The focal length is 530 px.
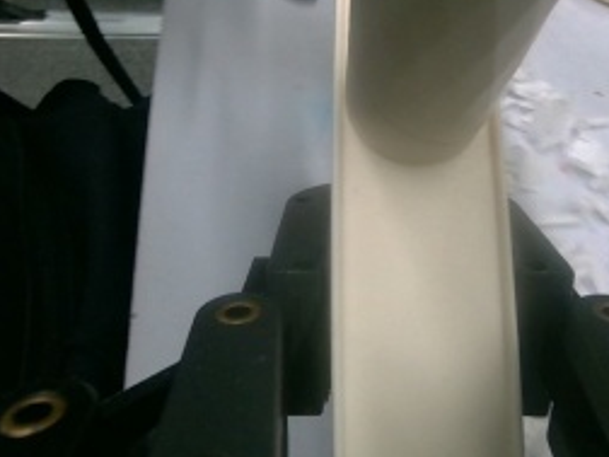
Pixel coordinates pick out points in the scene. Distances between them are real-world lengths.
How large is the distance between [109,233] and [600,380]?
0.201 meters

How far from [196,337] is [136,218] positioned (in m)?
0.175

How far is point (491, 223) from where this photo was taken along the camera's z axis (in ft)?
0.270

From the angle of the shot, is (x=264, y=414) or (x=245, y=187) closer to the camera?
(x=264, y=414)

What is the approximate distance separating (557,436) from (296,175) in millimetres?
161

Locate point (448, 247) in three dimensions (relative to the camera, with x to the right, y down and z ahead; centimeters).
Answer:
(2.3, 0.3, 8.1)

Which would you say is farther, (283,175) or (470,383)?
(283,175)

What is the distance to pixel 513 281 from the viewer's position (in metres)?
0.077

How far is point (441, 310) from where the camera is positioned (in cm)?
7.7

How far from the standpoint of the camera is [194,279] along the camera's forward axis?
0.629 feet

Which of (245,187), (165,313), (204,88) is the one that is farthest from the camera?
(204,88)

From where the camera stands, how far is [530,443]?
16.2cm

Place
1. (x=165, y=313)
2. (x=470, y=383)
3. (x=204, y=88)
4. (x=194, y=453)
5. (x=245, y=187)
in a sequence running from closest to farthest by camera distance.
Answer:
(x=194, y=453) < (x=470, y=383) < (x=165, y=313) < (x=245, y=187) < (x=204, y=88)

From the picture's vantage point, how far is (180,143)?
0.744 feet

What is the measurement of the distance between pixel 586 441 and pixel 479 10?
0.180 ft

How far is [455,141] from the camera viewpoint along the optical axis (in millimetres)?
85

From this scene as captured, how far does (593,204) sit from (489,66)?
6.92 inches

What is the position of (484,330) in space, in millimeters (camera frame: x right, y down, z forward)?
(26, 15, 75)

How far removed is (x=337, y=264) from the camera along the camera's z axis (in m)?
0.080

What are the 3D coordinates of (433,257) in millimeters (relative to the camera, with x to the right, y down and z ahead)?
(20, 5, 81)

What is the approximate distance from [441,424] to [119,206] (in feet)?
0.636

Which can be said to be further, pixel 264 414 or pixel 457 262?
pixel 457 262

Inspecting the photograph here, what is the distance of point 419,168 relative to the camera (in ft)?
0.287
